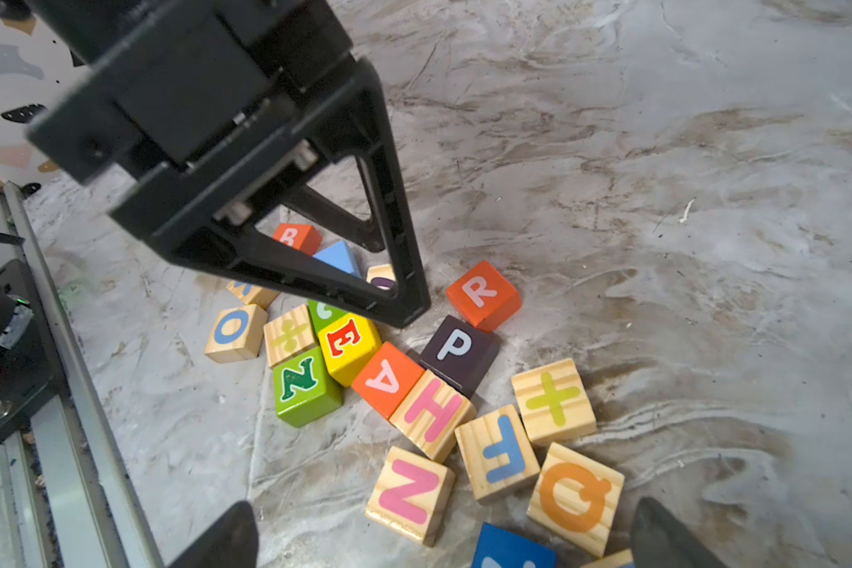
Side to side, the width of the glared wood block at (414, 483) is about 3.2 centimeters.
